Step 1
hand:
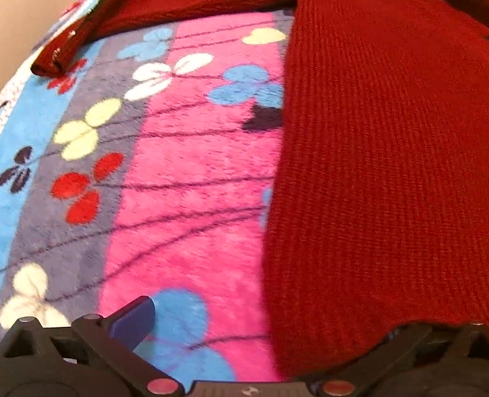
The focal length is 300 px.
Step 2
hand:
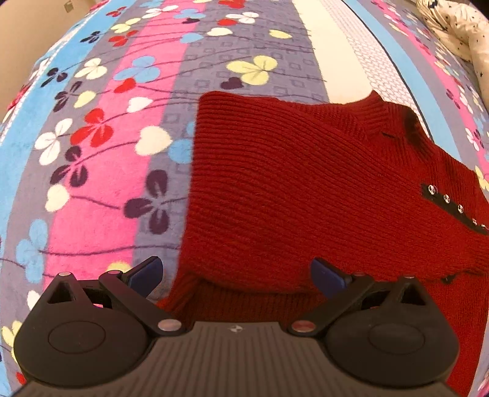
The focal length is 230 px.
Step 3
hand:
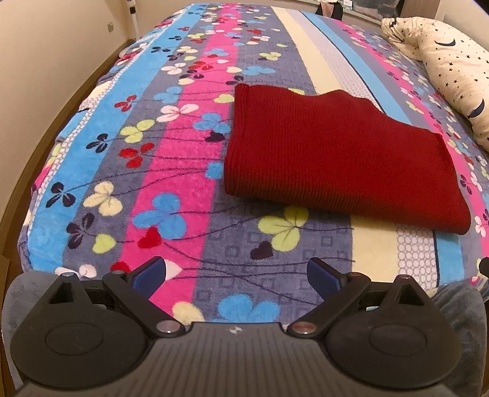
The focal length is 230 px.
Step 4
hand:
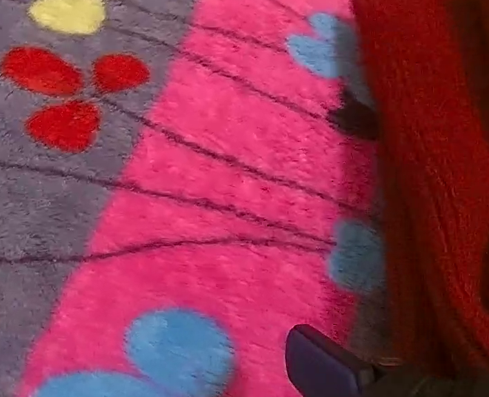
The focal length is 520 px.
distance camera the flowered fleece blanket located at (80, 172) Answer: approx. 193 mm
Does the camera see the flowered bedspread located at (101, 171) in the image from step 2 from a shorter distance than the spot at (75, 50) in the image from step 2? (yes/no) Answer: yes
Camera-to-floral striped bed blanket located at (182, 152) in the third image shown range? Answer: approx. 373 mm
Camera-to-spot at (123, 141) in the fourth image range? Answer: approx. 206 mm
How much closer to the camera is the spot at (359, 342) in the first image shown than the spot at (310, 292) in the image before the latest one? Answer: 146 mm
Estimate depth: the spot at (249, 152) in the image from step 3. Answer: approx. 307 mm
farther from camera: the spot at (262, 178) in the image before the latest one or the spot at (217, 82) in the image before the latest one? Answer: the spot at (217, 82) in the image before the latest one
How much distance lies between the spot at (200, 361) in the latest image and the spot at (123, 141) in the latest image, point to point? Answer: approx. 93 mm
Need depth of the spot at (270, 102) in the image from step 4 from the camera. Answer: approx. 244 mm
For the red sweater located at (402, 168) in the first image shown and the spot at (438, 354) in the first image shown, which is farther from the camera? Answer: the red sweater located at (402, 168) in the first image shown
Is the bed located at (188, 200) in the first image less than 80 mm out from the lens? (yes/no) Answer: no
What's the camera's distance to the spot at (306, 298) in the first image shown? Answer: approx. 146 mm
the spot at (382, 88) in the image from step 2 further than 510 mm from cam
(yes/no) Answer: no
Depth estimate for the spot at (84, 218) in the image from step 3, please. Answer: approx. 292 mm
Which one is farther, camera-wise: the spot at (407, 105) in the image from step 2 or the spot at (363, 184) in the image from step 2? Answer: the spot at (407, 105) in the image from step 2
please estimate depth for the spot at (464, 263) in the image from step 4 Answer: approx. 182 mm
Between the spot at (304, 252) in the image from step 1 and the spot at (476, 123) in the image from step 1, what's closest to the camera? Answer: the spot at (304, 252) in the image from step 1
